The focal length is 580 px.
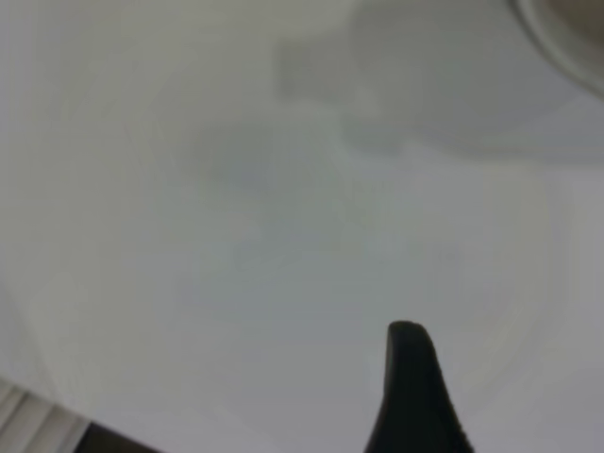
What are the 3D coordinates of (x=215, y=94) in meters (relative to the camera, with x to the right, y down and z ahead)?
(-0.039, -0.059, 0.244)

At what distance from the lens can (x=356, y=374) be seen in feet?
1.095

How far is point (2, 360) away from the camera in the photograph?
1.344 feet

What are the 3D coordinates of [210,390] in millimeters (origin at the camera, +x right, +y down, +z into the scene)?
(-63, 102, 376)

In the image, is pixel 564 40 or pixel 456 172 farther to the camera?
pixel 456 172

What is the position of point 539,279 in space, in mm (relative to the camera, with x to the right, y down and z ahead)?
(106, 21, 266)

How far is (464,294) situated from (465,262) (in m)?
0.020

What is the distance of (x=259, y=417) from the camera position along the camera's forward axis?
1.258 feet

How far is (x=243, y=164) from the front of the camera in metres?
0.263

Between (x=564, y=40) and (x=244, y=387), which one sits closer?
(x=564, y=40)

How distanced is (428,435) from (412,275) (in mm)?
197

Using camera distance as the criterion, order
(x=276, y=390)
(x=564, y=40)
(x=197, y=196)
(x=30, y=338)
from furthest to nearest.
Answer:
(x=30, y=338) > (x=276, y=390) > (x=197, y=196) > (x=564, y=40)

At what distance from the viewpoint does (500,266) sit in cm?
26.6

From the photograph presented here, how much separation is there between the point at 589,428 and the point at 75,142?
1.010 feet

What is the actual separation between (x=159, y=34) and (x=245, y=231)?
3.92 inches

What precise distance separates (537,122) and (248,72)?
0.375ft

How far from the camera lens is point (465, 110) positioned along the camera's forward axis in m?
0.225

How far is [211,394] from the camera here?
380mm

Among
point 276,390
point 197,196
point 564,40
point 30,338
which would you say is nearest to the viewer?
point 564,40

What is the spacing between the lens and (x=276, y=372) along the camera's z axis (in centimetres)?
35.0

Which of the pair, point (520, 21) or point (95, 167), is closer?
point (520, 21)

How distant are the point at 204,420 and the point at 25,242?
0.168m

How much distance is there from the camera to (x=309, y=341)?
32.7cm
